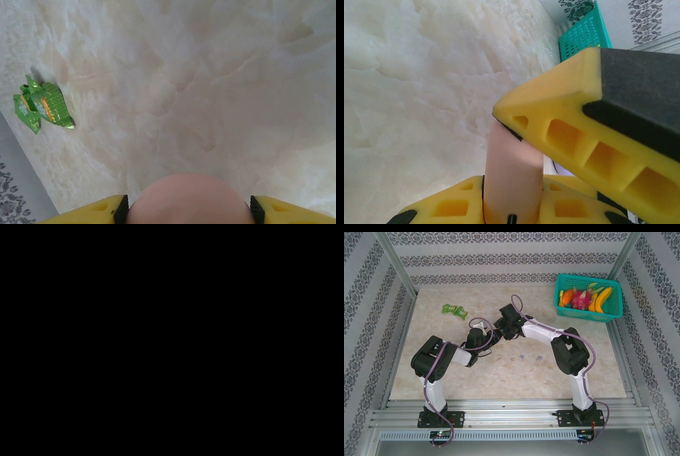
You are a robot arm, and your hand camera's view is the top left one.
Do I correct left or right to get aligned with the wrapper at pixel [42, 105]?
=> left
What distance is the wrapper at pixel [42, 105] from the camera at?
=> 27.4 centimeters
